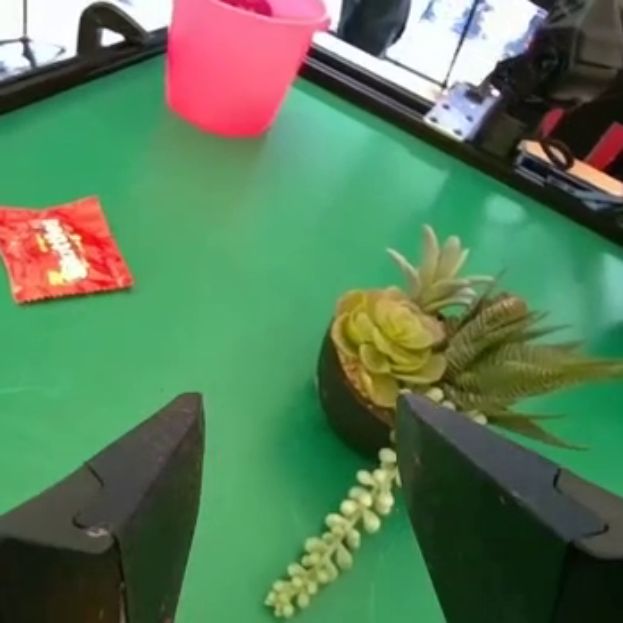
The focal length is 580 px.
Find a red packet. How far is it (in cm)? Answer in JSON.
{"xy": [65, 261], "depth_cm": 37.4}
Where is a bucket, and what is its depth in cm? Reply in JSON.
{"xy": [238, 49], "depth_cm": 47.9}
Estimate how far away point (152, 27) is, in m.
0.621
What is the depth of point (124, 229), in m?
0.418
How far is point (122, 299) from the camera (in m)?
0.371
